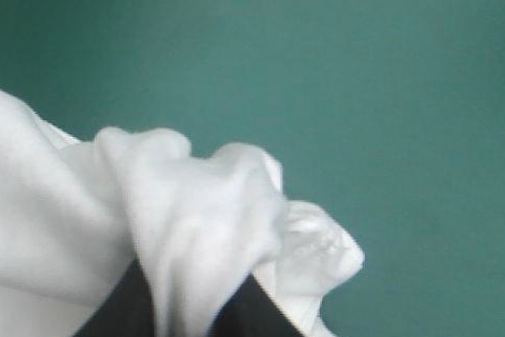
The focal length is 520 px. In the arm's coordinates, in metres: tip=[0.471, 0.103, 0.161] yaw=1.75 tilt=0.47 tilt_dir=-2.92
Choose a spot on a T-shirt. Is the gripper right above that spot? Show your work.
T-shirt: pixel (194, 228)
Spot straight below the gripper: (188, 296)
Gap right in the image ≈ 0.001 m
Gap up in the image ≈ 0.016 m
Image right, in the arm's axes = (cos(yaw), sin(yaw)) = (cos(1.75), sin(1.75)) = (-0.178, 0.984)
Image up, in the arm's axes = (-sin(yaw), cos(yaw)) = (-0.984, -0.178)
Move = gap right × image right + gap up × image up = 0.001 × (-0.178, 0.984) + 0.016 × (-0.984, -0.178) = (-0.016, -0.002) m
New position = tip + move = (0.471, 0.103) + (-0.016, -0.002) = (0.455, 0.101) m
Distance to move = √((-0.016)² + (-0.002)²) = 0.016 m
Lined up (within 0.02 m)? 0.016 < 0.02, so yes
